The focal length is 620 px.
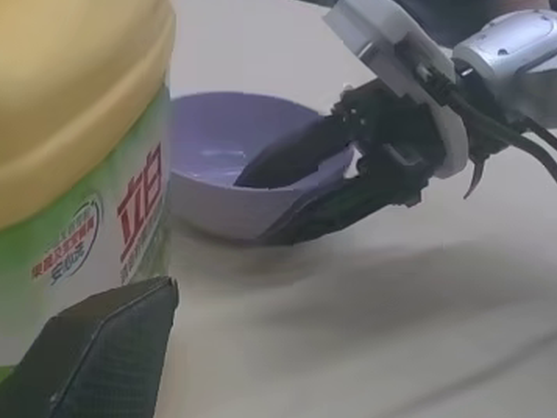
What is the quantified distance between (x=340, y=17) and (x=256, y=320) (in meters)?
0.156

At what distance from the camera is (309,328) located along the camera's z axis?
1.052ft

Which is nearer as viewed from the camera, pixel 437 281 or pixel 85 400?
pixel 85 400

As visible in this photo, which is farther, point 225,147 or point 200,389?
point 225,147

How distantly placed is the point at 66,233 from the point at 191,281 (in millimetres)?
197

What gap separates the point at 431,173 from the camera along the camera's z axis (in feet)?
1.047

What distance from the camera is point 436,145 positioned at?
1.021 ft

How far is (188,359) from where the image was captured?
0.297 metres

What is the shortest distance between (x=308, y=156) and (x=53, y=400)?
0.927 feet

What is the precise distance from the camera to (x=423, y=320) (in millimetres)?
333

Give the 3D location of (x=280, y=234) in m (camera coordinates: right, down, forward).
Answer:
(0.001, 0.015, 0.354)

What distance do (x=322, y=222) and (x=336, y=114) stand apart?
0.190 feet

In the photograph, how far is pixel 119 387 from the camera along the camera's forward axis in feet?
0.251

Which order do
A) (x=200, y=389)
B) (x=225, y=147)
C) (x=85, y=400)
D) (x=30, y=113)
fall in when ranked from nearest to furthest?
(x=85, y=400) < (x=30, y=113) < (x=200, y=389) < (x=225, y=147)

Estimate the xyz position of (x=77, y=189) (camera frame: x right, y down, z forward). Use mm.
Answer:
(-46, -4, 148)

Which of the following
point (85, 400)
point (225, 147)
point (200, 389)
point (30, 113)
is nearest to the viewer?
point (85, 400)

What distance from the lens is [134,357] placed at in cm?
8.3

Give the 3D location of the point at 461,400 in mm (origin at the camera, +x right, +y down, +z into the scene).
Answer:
(89, 94, 290)

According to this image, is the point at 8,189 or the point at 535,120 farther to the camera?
the point at 535,120

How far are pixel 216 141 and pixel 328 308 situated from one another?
5.71 inches

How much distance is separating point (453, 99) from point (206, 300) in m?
0.163

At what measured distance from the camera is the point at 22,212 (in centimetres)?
12.7

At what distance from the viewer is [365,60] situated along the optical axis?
0.296 meters
